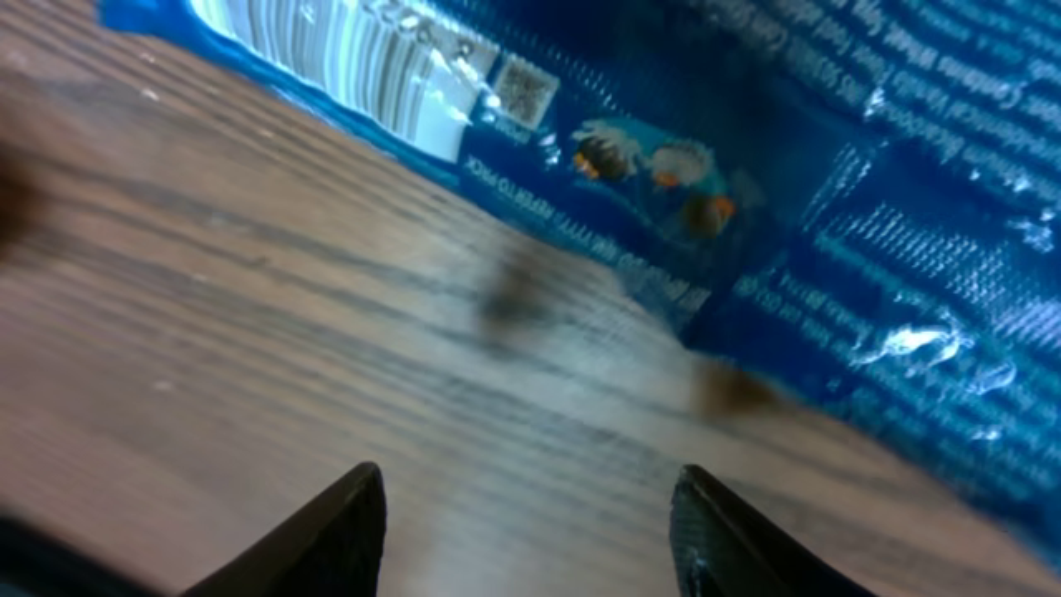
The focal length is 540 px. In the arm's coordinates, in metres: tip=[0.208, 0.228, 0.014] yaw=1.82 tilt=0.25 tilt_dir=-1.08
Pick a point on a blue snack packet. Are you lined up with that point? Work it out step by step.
Blue snack packet: at (786, 155)
Spot straight below the gripper: (552, 407)
Gap right in the image ~ 0.034 m
Gap up in the image ~ 0.056 m
Image right, in the arm's axes = (cos(yaw), sin(yaw)) = (cos(1.82), sin(1.82)) = (-0.247, 0.969)
Image up, in the arm's axes = (-sin(yaw), cos(yaw)) = (-0.969, -0.247)
Move = gap right * image right + gap up * image up = 0.034 * (-0.247, 0.969) + 0.056 * (-0.969, -0.247) = (-0.063, 0.019) m
Target = tip + move = (0.208, 0.228) + (-0.063, 0.019) = (0.145, 0.247) m
Distance to move = sqrt((-0.063)**2 + 0.019**2) = 0.066 m
Lined up (within 0.02 m)? 0.066 >= 0.02, so no
